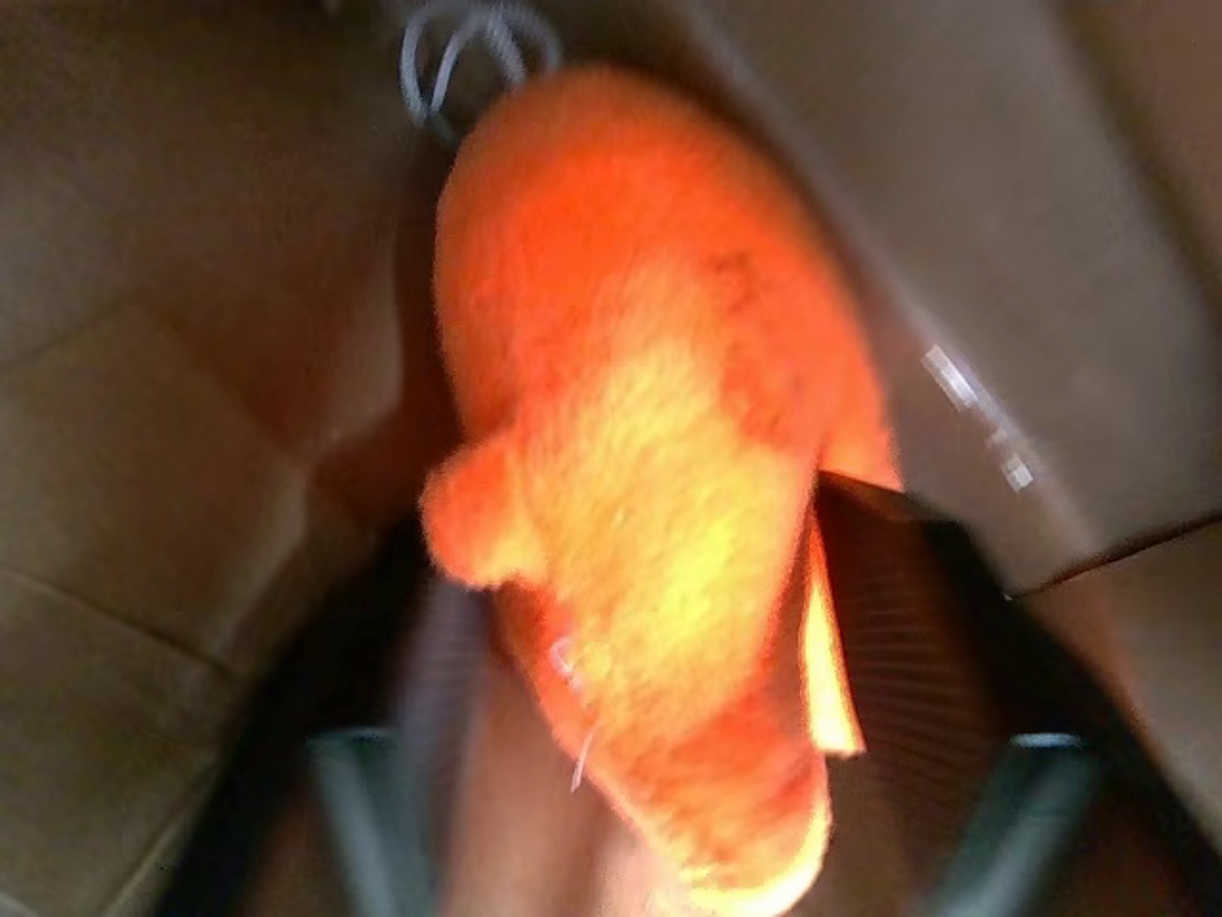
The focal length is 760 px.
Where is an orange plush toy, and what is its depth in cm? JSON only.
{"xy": [650, 499], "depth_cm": 7.9}
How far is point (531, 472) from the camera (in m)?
0.078
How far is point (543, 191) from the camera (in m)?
0.087
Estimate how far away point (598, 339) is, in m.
0.081
